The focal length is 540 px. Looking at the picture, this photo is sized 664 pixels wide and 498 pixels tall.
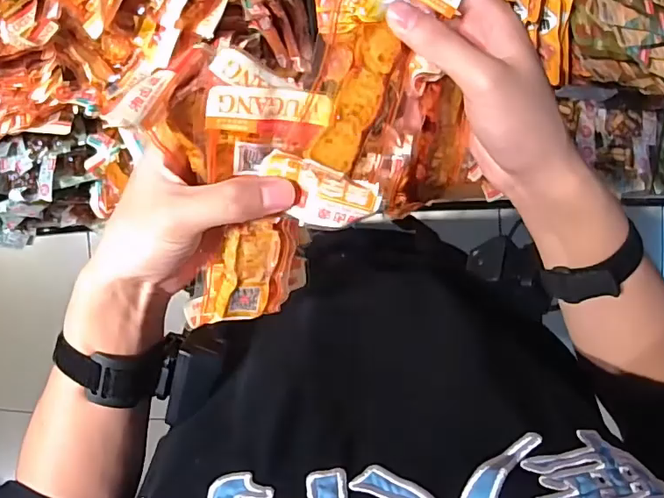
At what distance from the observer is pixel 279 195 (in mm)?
255

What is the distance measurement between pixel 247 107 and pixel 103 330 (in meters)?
0.155

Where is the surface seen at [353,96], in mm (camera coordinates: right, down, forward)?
(12, -74, 259)

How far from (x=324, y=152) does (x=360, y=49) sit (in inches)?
2.33

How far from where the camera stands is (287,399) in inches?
11.01

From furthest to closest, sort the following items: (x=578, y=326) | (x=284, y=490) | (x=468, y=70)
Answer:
(x=578, y=326), (x=468, y=70), (x=284, y=490)

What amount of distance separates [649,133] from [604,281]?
0.721 metres

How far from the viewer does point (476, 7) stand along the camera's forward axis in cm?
26.6

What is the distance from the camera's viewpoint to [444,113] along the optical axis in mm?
293

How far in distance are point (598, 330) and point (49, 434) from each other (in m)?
0.365

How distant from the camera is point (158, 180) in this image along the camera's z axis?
257 mm

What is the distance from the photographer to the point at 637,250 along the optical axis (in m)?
0.301

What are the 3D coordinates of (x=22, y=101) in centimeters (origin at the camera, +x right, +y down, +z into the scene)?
(-36.1, -18.4, 55.4)

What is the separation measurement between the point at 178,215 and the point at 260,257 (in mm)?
60

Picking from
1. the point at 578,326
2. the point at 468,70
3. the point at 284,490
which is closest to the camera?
the point at 284,490

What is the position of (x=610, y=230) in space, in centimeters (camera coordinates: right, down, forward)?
(16.4, -1.3, 28.5)

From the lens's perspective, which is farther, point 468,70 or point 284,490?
point 468,70

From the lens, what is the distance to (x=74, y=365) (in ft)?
0.962

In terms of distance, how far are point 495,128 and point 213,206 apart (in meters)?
0.144

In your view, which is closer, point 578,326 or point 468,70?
point 468,70

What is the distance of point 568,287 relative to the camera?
0.312 m

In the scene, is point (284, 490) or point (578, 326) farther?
point (578, 326)

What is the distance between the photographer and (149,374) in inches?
12.36
